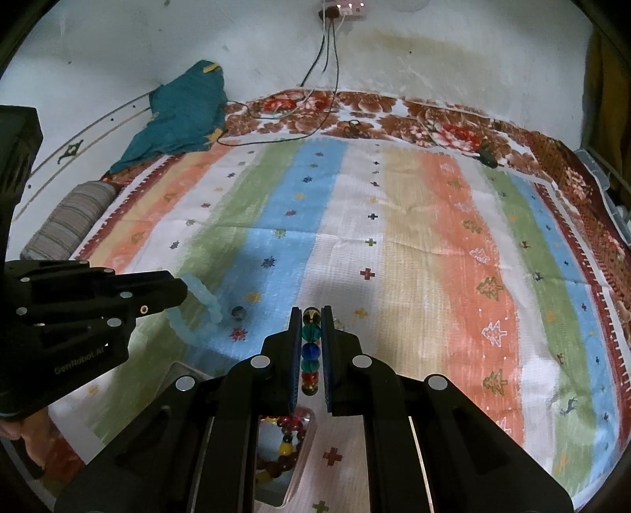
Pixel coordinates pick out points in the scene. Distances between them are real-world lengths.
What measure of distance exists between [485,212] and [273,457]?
0.53 meters

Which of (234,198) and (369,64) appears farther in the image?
(369,64)

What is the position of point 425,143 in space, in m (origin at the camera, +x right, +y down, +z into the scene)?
(0.329, -0.338, 0.610)

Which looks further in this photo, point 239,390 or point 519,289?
point 519,289

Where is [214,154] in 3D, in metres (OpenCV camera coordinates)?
(-0.298, -0.308, 0.632)

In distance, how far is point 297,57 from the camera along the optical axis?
70.9cm

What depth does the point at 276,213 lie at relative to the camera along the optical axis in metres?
0.42

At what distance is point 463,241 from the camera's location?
347mm

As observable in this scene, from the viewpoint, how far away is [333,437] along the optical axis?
0.19 meters

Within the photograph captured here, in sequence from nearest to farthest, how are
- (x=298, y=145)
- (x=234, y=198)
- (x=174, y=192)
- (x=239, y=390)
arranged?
(x=239, y=390)
(x=234, y=198)
(x=174, y=192)
(x=298, y=145)

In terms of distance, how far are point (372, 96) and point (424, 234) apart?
0.68 metres

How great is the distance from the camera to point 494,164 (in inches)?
21.21

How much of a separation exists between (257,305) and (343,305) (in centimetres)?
10.9

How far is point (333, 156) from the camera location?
0.56 metres

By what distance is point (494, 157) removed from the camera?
1.830 feet

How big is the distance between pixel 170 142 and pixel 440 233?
87.2 cm

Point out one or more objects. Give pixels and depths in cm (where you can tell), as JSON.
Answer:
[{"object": "cloth", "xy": [414, 245], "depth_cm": 34.7}, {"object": "multi bracelet", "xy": [310, 349]}]

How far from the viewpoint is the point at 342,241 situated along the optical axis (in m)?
0.36
